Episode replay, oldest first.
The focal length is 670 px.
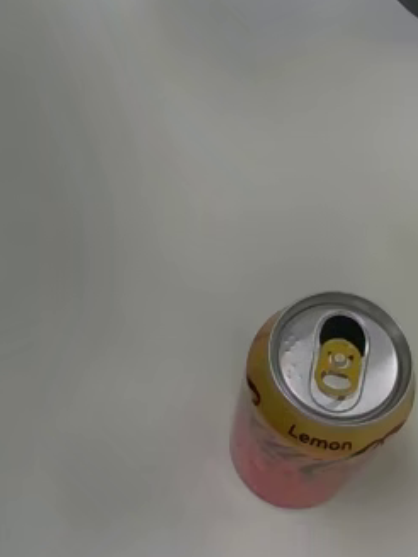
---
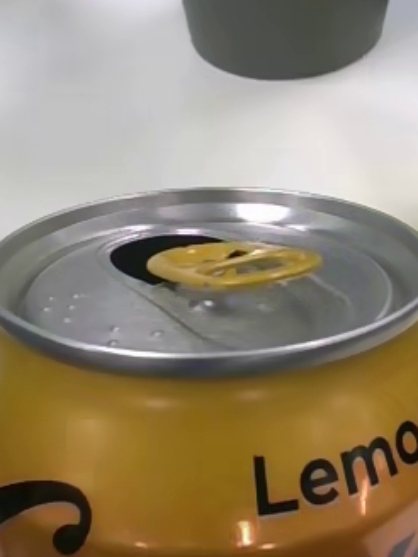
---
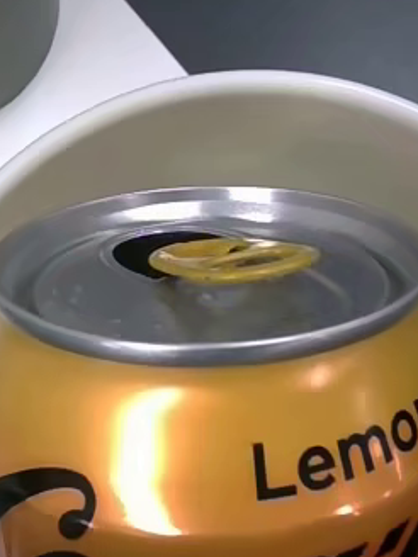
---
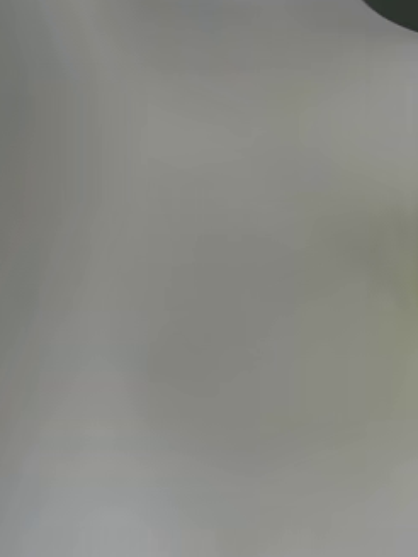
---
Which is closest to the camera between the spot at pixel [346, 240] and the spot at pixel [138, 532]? the spot at pixel [138, 532]
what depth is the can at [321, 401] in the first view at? 9.4 in
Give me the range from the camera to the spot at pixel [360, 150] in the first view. 18.5 in
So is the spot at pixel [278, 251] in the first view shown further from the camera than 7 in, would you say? yes
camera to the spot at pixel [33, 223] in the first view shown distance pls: 16.3 in
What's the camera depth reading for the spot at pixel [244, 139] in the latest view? 19.4 in
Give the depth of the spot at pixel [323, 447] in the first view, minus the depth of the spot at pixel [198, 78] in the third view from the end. -12.0 in
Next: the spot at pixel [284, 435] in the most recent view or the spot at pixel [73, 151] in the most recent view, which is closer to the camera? the spot at pixel [284, 435] in the most recent view
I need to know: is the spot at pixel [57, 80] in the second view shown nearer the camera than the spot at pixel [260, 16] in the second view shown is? no
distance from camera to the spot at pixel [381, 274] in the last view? 17.5 in
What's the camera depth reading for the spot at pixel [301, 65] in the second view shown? 20.4 in
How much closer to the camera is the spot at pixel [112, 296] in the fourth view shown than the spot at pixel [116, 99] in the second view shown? 4.6 in
